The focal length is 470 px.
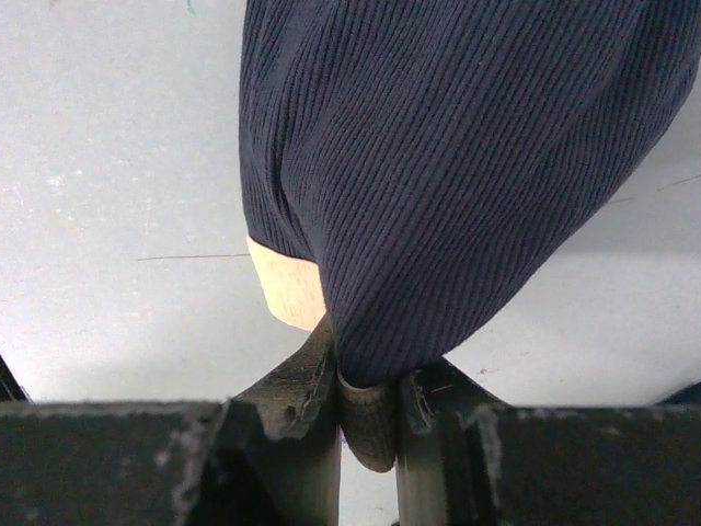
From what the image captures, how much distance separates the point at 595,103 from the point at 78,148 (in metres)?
0.177

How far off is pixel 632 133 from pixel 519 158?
29 mm

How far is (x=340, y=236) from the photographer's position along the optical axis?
0.110 metres

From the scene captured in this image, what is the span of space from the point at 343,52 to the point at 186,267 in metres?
0.118

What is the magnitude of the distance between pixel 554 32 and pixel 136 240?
0.169m

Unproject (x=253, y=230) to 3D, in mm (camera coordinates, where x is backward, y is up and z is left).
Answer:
(-158, 11, 32)

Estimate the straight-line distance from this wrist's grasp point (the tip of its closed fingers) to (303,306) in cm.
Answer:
2.7

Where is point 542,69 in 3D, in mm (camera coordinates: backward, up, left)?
(-100, 42, -42)

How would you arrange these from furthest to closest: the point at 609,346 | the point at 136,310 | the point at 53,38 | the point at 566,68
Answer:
1. the point at 136,310
2. the point at 609,346
3. the point at 53,38
4. the point at 566,68

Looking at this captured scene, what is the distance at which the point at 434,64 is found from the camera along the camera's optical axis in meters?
0.107

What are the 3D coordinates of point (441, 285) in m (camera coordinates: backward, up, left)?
(-0.103, -0.005, -0.020)

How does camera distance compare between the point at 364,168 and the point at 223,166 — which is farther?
the point at 223,166

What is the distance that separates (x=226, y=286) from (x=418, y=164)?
0.122m

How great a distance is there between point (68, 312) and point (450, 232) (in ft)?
0.635

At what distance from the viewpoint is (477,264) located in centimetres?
10.4

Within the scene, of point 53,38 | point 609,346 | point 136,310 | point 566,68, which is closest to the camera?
point 566,68

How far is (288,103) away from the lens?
124mm

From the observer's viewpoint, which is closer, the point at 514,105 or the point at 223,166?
the point at 514,105

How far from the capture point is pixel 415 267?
0.101m

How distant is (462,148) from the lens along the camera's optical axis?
101mm

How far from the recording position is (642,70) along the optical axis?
0.103 metres

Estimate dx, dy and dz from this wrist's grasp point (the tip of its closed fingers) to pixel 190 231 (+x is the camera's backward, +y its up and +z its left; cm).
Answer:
(-4.2, 3.0, 7.0)

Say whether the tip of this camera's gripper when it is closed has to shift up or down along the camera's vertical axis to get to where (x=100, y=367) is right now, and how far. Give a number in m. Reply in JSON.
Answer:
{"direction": "down", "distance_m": 0.033}

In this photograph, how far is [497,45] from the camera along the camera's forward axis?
0.102 metres

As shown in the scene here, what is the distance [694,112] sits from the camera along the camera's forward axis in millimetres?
144

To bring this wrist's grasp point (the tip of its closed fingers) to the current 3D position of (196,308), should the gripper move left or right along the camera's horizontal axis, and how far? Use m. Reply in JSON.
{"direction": "left", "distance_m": 0.072}

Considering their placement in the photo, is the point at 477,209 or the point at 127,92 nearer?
the point at 477,209
